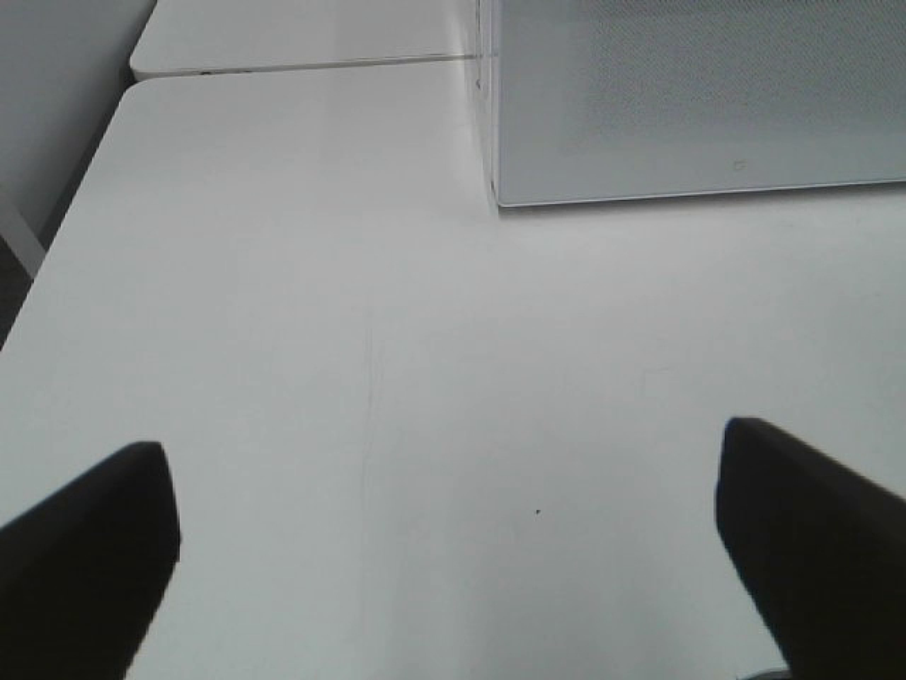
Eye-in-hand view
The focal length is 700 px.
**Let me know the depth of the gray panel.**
0.463 m.

